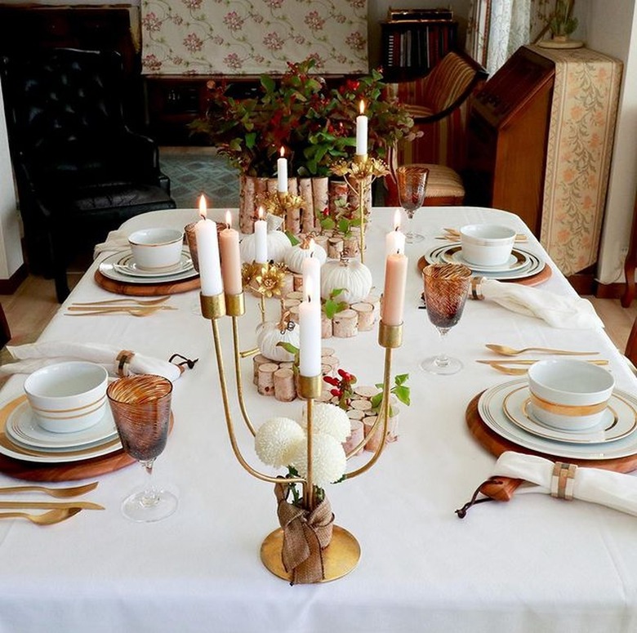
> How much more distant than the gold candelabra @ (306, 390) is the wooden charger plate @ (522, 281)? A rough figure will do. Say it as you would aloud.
Ninety-seven centimetres
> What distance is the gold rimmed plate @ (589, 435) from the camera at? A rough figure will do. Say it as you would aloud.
One hundred ninety centimetres
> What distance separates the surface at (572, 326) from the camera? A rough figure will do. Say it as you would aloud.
Two hundred thirty centimetres
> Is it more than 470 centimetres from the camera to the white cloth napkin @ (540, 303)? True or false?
False
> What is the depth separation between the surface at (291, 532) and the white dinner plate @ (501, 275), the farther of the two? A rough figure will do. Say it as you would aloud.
Eighty-seven centimetres
